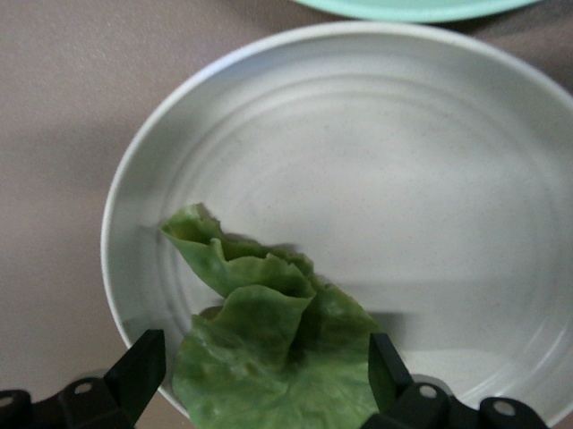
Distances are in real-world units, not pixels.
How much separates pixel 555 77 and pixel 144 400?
18.7cm

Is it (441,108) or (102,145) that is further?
(102,145)

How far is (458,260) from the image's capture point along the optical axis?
13.9cm

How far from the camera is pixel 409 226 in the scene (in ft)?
0.45

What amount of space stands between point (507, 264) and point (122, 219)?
152 millimetres

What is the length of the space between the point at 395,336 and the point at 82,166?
16.1 centimetres

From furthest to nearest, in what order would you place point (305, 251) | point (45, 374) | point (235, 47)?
point (45, 374) > point (305, 251) > point (235, 47)

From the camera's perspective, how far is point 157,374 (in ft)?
0.47

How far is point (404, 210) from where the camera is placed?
135 millimetres

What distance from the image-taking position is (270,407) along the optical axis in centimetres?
15.7

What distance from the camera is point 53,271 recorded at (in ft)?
0.59

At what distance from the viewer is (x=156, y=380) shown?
143 mm

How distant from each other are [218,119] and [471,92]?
0.08 m

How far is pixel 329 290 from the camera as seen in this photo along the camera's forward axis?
0.491 ft

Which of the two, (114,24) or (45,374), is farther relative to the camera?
(45,374)

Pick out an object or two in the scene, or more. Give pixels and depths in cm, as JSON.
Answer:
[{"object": "lettuce", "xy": [269, 349], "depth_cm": 14.7}, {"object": "beige plate", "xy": [403, 179], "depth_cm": 13.0}]

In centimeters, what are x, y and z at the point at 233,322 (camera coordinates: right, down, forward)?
(-2.4, 4.4, 14.6)

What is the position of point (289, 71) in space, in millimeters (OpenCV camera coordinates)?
(0, -48, 113)
